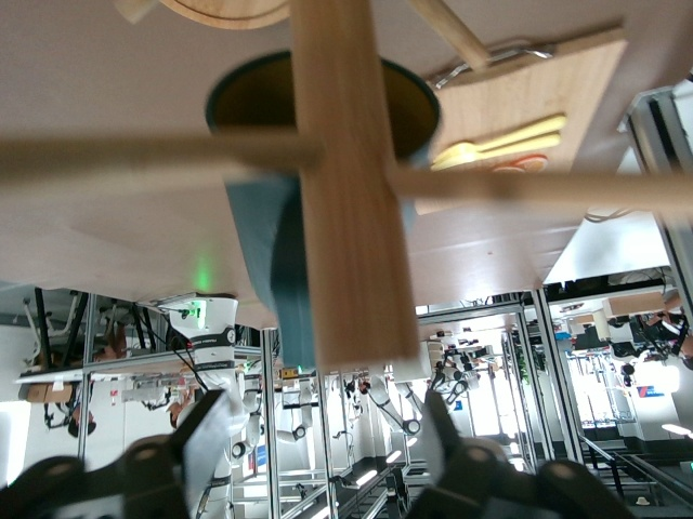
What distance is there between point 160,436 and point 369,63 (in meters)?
0.114

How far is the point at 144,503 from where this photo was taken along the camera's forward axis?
0.087m

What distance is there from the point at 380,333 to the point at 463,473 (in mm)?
47

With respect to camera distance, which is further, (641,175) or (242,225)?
(242,225)

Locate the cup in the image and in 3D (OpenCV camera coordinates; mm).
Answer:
(269, 231), at (-24, -10, 125)

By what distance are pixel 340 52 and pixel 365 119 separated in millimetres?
19

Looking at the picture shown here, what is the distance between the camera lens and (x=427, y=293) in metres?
1.504

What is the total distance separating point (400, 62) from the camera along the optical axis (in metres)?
0.401

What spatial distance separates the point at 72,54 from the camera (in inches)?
13.84

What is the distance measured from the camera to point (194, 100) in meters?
0.421

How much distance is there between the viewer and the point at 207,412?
0.135m

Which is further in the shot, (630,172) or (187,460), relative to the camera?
(187,460)

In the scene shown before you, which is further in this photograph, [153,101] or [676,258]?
[676,258]

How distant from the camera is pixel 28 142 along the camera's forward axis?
0.062 meters

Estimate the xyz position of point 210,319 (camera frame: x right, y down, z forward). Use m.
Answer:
(-0.390, 0.155, 1.173)

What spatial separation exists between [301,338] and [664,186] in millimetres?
110

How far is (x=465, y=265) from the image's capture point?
1.181 m

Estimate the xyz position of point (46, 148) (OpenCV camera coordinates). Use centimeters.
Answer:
(-4.6, -1.7, 6.2)
